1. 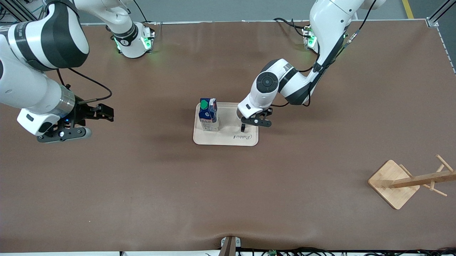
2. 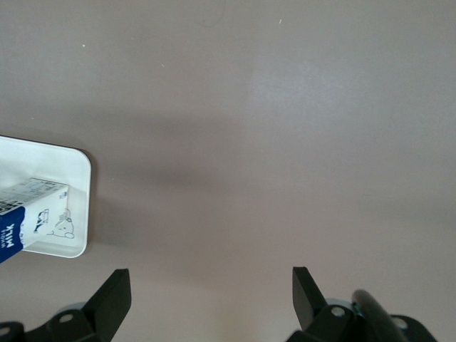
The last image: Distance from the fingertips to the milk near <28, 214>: 39cm.
